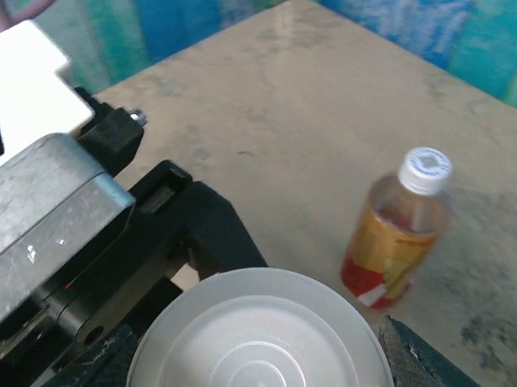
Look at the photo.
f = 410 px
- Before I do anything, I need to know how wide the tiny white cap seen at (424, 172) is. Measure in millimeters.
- 31 millimeters
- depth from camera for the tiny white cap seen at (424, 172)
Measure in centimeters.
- 27.0 centimeters
